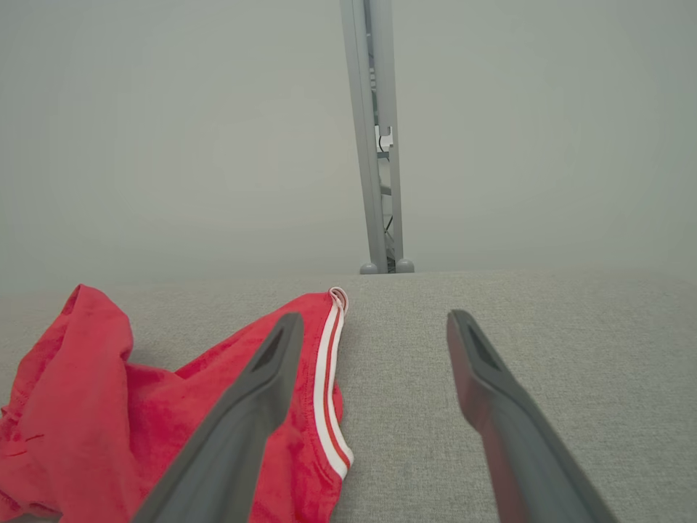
Need depth of the point at x=640, y=133 from the camera.
Answer:
Approximately 58.8cm
What's the length of the vector from the point at x=48, y=83 to the point at x=284, y=69?
Answer:
Approximately 42.9cm
Which has the lower depth value, the point at x=693, y=362 or the point at x=284, y=69?
Answer:
The point at x=693, y=362
